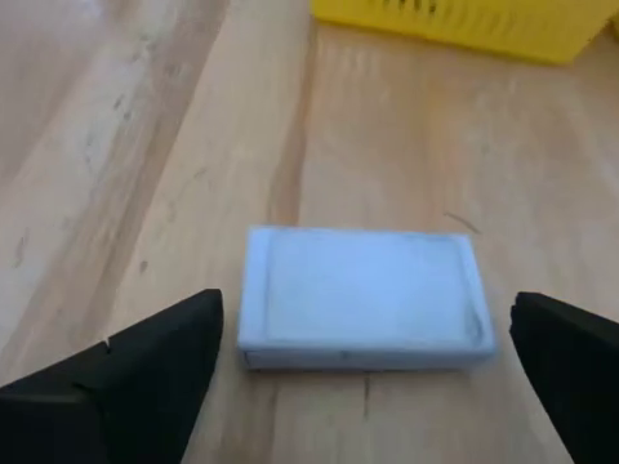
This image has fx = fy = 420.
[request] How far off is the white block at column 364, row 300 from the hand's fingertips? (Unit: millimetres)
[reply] 7 mm.
